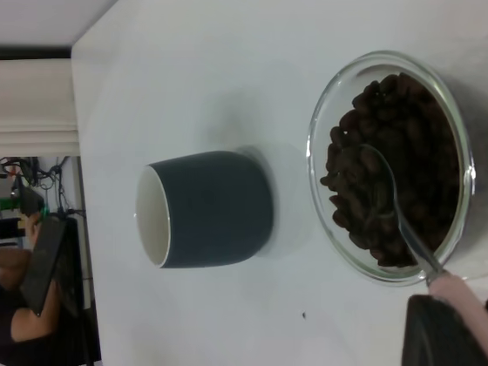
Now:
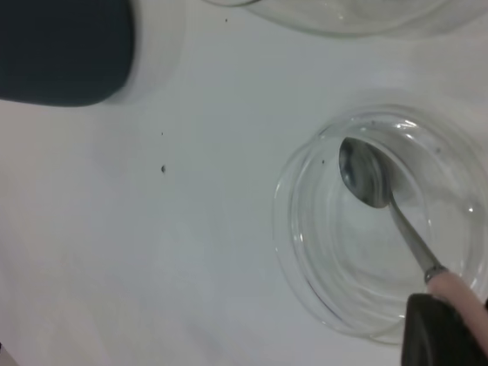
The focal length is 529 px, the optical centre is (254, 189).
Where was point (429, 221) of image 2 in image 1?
out of view
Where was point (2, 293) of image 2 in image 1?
out of view
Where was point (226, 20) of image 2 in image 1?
hidden
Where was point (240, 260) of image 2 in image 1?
out of view
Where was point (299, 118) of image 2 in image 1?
hidden
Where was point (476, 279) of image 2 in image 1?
out of view
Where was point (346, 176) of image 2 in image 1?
hidden
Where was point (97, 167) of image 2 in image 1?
[246, 304]
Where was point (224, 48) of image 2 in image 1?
hidden
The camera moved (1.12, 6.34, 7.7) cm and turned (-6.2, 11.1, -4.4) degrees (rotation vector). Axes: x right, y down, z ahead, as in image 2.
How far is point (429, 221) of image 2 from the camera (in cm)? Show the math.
Match in image 1: out of view, so can't triangulate
Depth ≈ 19.0 cm
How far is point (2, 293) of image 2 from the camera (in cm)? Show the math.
Match in image 1: out of view, so can't triangulate
Depth ≈ 62.4 cm
